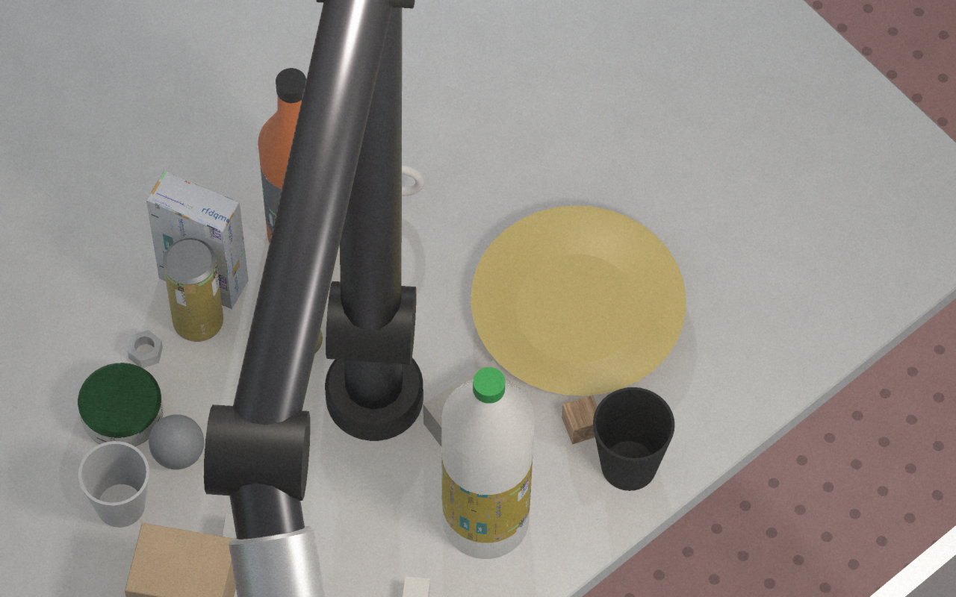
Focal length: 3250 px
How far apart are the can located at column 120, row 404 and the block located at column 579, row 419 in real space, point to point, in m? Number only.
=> 0.47
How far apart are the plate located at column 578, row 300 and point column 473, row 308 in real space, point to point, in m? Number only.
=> 0.11
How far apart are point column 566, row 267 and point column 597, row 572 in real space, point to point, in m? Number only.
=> 0.35
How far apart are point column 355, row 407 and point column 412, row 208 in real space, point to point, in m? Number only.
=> 0.26
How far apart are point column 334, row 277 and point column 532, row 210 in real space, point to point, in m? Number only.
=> 0.22
